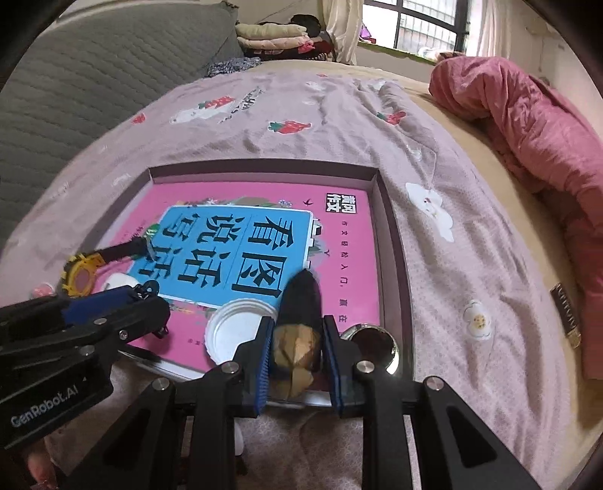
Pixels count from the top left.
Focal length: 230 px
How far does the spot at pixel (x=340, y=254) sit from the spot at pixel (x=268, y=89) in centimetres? 57.1 cm
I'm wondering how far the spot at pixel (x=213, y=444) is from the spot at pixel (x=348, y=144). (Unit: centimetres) 37.5 cm
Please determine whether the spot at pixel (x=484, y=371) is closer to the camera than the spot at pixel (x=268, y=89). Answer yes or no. yes
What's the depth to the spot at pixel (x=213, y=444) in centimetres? 4.4 cm
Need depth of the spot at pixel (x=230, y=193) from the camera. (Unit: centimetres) 24.7 cm
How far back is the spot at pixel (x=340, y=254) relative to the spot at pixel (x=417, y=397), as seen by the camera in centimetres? 12.6 cm
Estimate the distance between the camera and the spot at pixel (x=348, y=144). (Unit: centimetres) 32.1 cm
